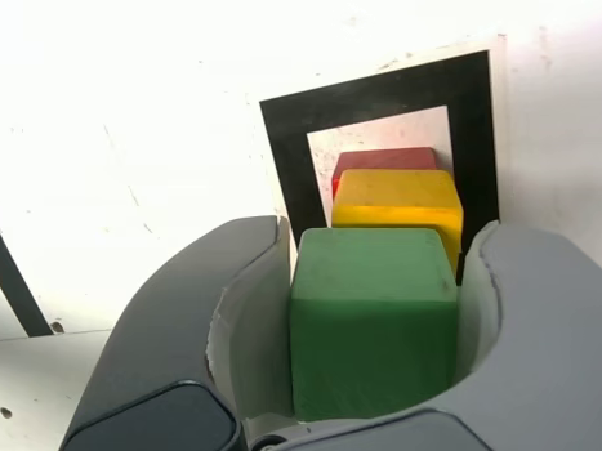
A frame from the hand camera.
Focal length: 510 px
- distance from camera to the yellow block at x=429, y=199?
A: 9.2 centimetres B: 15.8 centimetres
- B
